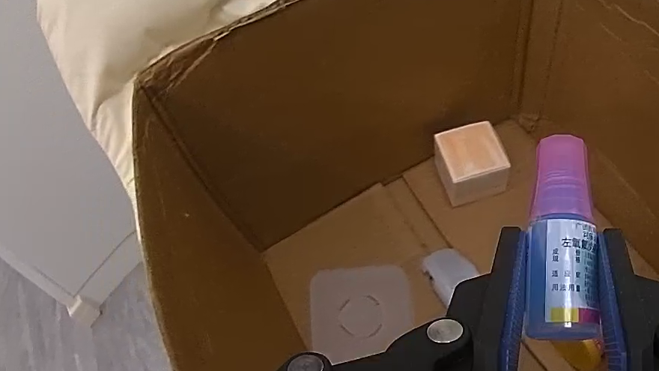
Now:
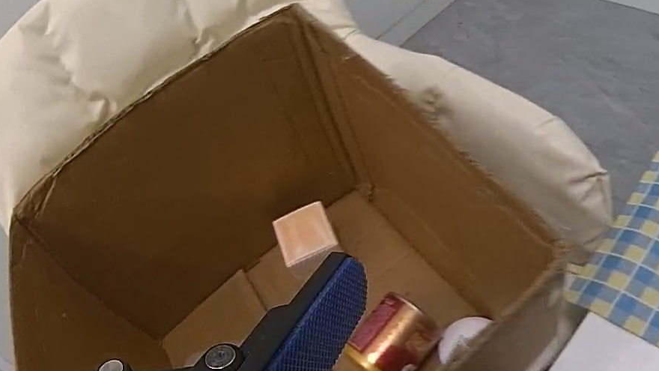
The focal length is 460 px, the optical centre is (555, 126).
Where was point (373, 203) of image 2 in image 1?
[532, 135]
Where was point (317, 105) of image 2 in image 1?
[519, 26]
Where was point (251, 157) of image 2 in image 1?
[442, 65]
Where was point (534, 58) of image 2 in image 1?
hidden
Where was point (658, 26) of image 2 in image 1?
out of view
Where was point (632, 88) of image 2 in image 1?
out of view
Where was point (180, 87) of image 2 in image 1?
out of view
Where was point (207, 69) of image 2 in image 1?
out of view
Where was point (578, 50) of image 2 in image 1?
hidden
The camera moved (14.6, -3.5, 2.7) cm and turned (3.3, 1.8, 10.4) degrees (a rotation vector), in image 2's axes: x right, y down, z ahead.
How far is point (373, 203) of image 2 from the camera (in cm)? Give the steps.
Same point in image 1: (532, 135)
Lens distortion: too large to triangulate
Estimated depth ≈ 42.6 cm
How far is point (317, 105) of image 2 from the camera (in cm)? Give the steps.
Same point in image 1: (519, 26)
Lens distortion: too large to triangulate
Estimated depth ≈ 35.1 cm
